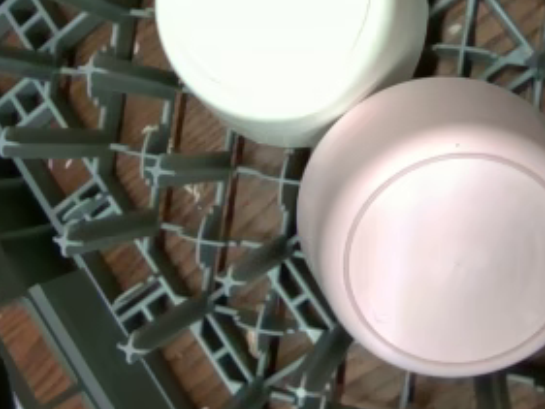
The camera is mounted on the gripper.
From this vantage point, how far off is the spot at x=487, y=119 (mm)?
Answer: Roughly 212 mm.
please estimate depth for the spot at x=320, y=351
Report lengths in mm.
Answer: Around 292 mm.
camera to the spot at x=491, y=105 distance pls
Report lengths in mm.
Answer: I'd say 223 mm.
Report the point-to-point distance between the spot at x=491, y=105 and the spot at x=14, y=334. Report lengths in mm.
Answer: roughly 311 mm
